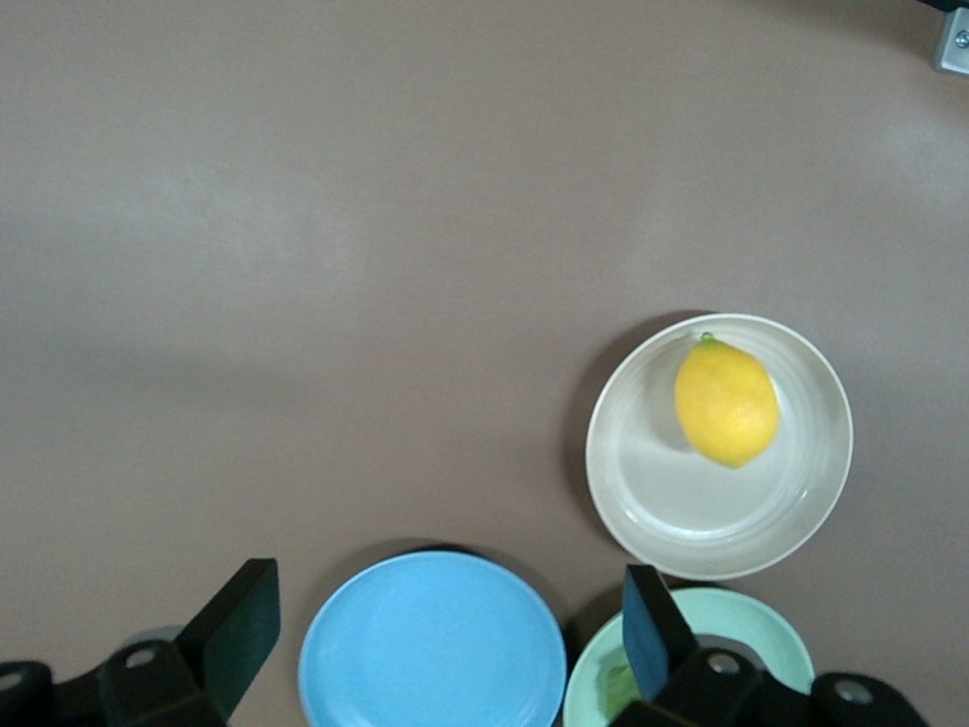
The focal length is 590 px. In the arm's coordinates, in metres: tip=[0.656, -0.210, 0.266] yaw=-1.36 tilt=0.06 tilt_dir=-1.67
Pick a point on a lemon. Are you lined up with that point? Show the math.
Lemon: pixel (729, 409)
Where the gripper would land: (455, 415)
Offset right in the image ≈ 0.176 m
Offset up in the image ≈ 0.010 m
Image right, in the arm's axes = (cos(yaw), sin(yaw)) = (cos(-1.36), sin(-1.36)) = (0.209, -0.978)
Image up, in the arm's axes = (-sin(yaw), cos(yaw)) = (0.978, 0.209)
Move = offset right × image right + offset up × image up = 0.176 × (0.209, -0.978) + 0.010 × (0.978, 0.209) = (0.047, -0.170) m
Target = tip + move = (0.656, -0.210) + (0.047, -0.170) = (0.703, -0.380) m
Distance to move = √(0.047² + (-0.170)²) = 0.176 m
Lined up (within 0.02 m)? 0.176 ≥ 0.02, so no
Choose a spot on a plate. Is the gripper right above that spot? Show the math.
Plate: pixel (698, 518)
Where the gripper would land: (455, 415)
Offset right in the image ≈ 0.182 m
Offset up in the image ≈ -0.084 m
Image right, in the arm's axes = (cos(yaw), sin(yaw)) = (cos(-1.36), sin(-1.36)) = (0.209, -0.978)
Image up, in the arm's axes = (-sin(yaw), cos(yaw)) = (0.978, 0.209)
Move = offset right × image right + offset up × image up = 0.182 × (0.209, -0.978) + (-0.084) × (0.978, 0.209) = (-0.044, -0.196) m
Target = tip + move = (0.656, -0.210) + (-0.044, -0.196) = (0.612, -0.406) m
Distance to move = √((-0.044)² + (-0.196)²) = 0.201 m
Lined up (within 0.02 m)? 0.201 ≥ 0.02, so no
